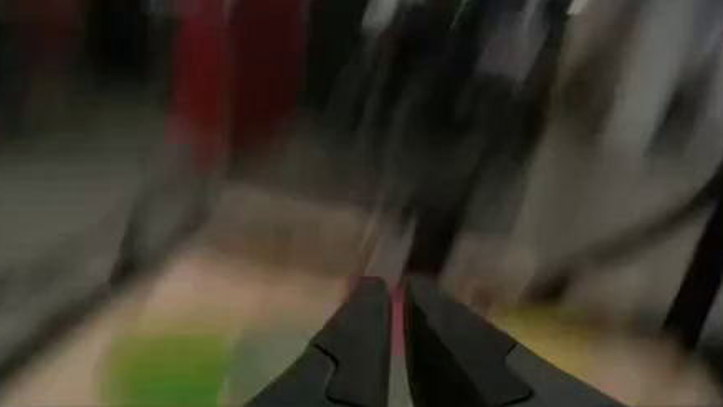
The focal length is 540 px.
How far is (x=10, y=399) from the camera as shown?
0.44 m

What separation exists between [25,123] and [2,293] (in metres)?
2.03

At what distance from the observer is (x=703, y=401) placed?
1.942 ft

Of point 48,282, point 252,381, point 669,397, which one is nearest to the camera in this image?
point 252,381

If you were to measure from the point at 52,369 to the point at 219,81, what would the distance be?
265.4 cm

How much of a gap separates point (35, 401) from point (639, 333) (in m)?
0.70

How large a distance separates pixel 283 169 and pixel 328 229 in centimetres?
234.1

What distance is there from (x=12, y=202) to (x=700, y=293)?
8.470 ft

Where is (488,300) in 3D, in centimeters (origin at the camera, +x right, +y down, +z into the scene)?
(17.4, 13.3, 73.5)

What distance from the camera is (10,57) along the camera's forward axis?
11.088ft

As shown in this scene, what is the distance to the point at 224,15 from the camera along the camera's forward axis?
111.94 inches

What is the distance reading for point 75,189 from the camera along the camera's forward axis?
2561mm

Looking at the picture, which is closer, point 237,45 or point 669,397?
point 669,397

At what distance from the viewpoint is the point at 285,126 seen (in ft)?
10.20

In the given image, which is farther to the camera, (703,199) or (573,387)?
(703,199)

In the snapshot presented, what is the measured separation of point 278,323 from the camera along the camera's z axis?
60.8cm

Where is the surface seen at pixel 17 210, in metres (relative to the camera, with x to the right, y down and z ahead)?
(-1.481, 0.032, 2.264)

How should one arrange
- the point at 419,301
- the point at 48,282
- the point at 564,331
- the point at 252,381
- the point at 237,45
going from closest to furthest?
the point at 419,301 → the point at 252,381 → the point at 564,331 → the point at 48,282 → the point at 237,45

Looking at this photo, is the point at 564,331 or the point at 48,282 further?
the point at 48,282

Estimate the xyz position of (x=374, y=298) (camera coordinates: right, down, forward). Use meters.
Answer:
(0.002, 0.017, 0.094)

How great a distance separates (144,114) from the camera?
3840mm

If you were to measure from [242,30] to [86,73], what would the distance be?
4.341 ft

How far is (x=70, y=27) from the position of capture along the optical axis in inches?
134.62
